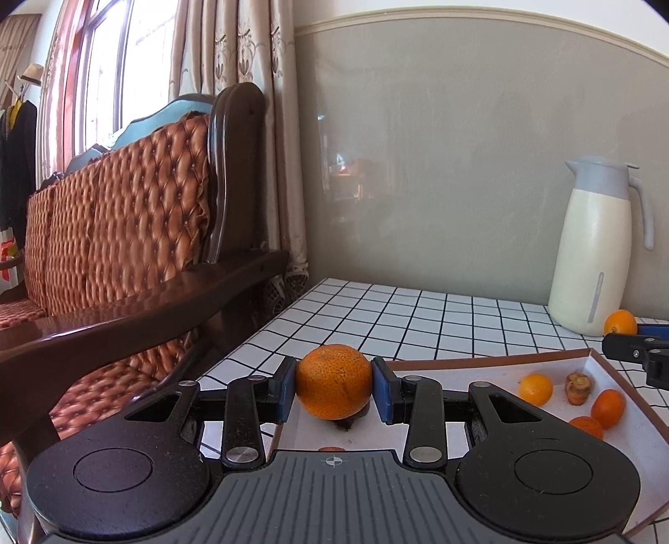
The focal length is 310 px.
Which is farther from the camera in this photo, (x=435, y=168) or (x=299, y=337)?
(x=435, y=168)

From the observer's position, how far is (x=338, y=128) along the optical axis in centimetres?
56.0

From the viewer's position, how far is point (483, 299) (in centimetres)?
51.3

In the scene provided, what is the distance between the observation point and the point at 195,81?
1.775ft

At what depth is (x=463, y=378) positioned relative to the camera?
0.893 feet

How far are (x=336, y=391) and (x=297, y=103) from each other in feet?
1.94

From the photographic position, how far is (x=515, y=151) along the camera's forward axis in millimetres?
448

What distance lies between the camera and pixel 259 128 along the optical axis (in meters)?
0.54

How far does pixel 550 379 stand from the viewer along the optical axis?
10.48 inches

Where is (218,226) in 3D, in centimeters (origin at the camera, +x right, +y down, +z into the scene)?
(-19.5, -10.7, 50.0)

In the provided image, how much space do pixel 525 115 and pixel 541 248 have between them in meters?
0.25

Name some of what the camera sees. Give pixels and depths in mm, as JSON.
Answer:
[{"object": "rough-skinned mandarin", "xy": [334, 380], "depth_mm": 128}, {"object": "shallow white box", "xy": [494, 365], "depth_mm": 269}]

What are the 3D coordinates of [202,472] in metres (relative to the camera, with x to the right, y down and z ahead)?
(-0.027, 0.037, 0.052)

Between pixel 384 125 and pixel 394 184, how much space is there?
0.12 m

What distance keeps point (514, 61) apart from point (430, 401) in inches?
24.14

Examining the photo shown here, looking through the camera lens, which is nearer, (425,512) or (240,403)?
(425,512)

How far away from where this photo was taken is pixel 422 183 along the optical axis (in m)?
0.54

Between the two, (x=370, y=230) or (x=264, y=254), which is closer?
(x=264, y=254)
